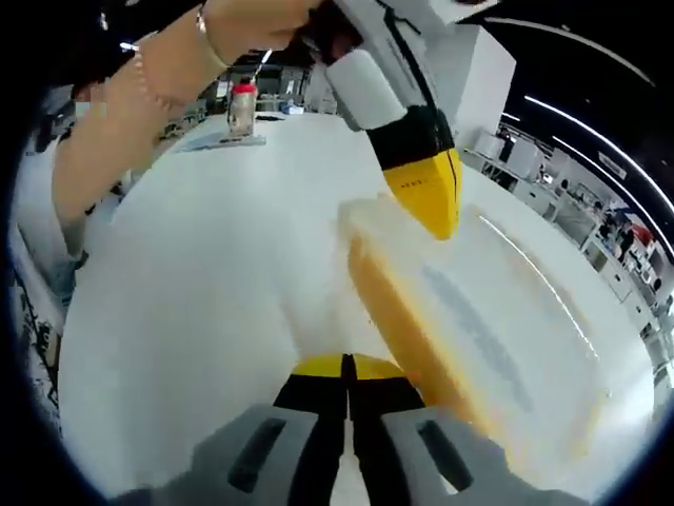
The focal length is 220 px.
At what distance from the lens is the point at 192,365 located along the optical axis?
0.345 feet

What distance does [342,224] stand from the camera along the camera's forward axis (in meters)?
0.260

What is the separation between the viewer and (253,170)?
0.347m

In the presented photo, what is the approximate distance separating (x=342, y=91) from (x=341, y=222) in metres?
0.196

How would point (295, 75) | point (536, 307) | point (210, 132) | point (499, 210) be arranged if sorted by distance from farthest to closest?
1. point (295, 75)
2. point (210, 132)
3. point (499, 210)
4. point (536, 307)

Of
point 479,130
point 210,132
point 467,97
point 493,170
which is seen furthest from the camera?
point 493,170

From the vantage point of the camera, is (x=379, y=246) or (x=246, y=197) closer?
(x=379, y=246)

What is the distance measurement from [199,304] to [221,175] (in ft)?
0.878

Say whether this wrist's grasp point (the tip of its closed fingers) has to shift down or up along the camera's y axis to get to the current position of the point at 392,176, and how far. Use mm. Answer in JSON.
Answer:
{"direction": "up", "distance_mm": 92}

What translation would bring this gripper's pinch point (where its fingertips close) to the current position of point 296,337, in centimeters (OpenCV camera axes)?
(-4.7, 0.0, 1.5)

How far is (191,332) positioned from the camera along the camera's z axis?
12.2 centimetres

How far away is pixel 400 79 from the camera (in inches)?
2.39

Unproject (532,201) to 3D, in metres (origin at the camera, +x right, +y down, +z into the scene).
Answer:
(1.742, -0.526, 1.529)

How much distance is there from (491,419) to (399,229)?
0.235 metres

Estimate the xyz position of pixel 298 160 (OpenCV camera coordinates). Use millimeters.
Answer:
(-103, -198, 418)

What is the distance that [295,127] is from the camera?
76.3cm

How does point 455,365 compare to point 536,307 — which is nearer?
point 455,365

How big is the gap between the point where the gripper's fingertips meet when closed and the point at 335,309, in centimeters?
4.7

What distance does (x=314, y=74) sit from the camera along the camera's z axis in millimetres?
4381

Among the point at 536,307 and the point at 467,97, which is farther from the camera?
the point at 467,97

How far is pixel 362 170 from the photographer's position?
43.5 cm

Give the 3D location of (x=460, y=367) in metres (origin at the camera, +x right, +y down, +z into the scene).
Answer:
(0.087, 0.085, 0.142)

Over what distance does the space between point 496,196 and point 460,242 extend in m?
0.462

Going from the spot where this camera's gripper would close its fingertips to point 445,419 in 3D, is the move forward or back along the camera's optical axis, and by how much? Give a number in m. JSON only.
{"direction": "back", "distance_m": 0.078}

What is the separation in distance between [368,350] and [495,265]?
0.762 feet

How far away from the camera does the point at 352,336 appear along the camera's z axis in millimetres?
151

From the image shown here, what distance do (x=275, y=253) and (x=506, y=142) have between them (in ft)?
9.397
